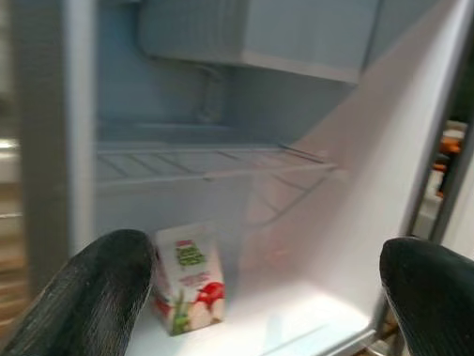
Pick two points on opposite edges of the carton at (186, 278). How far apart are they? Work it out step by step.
Actual span ≈ 11.4 cm
Edges: (178, 226), (195, 330)
Span in pixels = √((195 − 178)² + (330 − 226)²) = 105 px
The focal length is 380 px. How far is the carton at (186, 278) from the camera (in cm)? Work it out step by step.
Depth = focal length × actual span ÷ span in pixels = 380 × 11.4 ÷ 105 = 41.3 cm
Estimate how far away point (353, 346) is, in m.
0.443
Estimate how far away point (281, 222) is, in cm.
56.0
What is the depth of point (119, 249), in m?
0.084
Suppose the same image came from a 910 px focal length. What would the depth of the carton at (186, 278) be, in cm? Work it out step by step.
Depth = focal length × actual span ÷ span in pixels = 910 × 11.4 ÷ 105 = 98.8 cm
